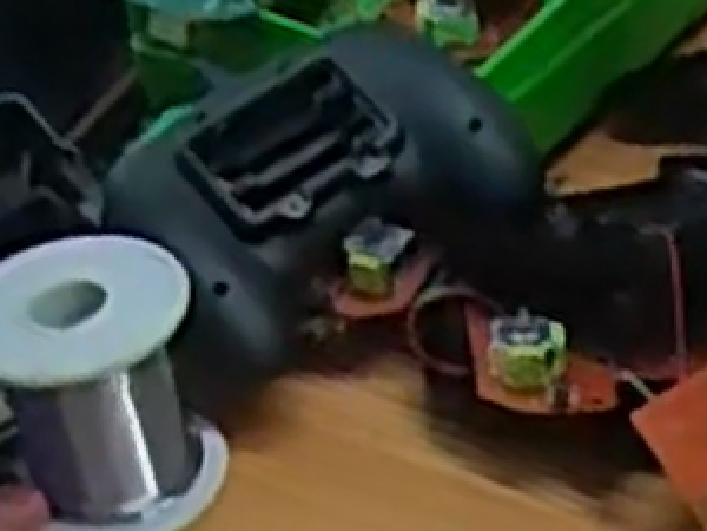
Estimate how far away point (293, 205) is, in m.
0.520
